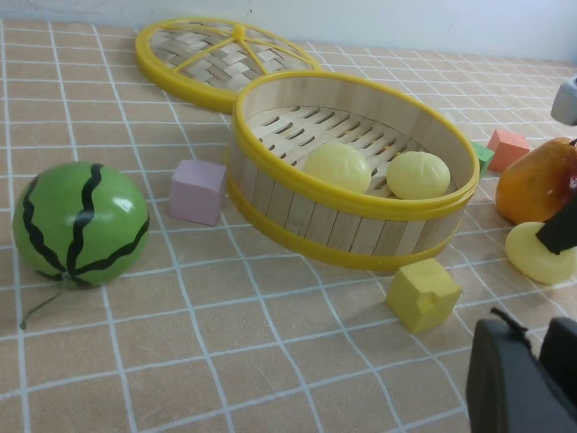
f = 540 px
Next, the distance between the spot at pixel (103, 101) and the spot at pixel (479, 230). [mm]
383 millimetres.
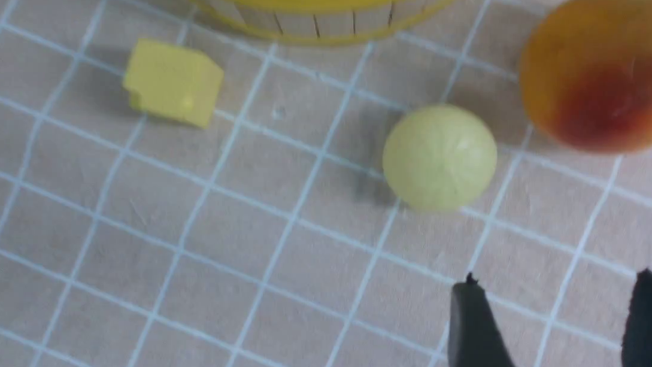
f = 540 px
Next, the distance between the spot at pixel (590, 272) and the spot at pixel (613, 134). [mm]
87 millimetres.
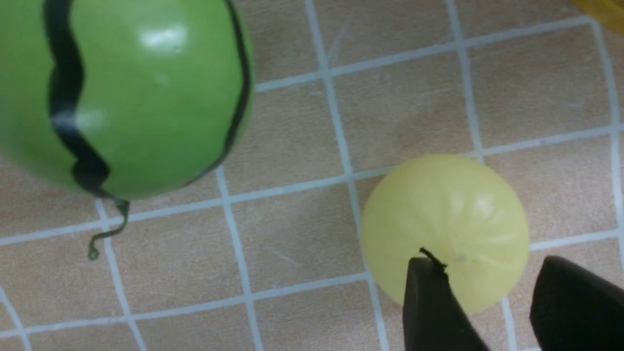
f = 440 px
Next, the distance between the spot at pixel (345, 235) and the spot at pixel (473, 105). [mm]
68 millimetres.
